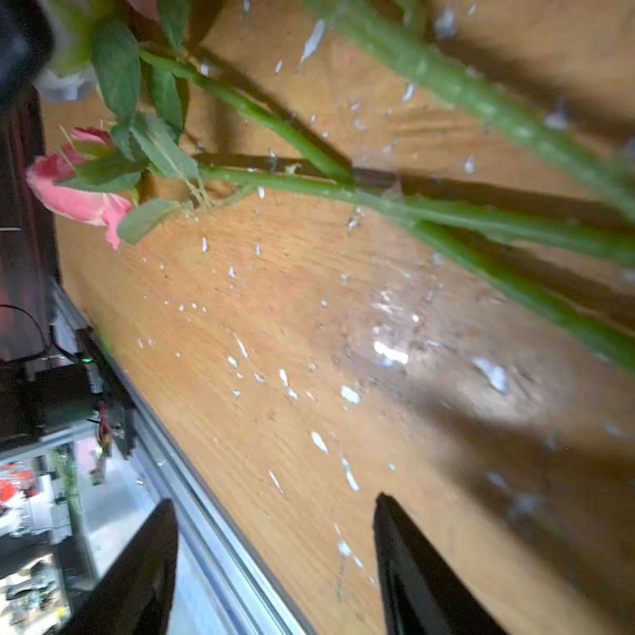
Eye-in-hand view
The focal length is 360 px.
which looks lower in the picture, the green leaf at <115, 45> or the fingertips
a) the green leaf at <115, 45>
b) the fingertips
b
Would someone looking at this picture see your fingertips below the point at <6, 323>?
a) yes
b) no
a
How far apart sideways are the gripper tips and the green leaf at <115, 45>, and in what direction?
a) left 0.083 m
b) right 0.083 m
a
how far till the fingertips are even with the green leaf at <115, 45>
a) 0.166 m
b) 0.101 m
a
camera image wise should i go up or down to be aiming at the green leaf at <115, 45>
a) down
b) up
b
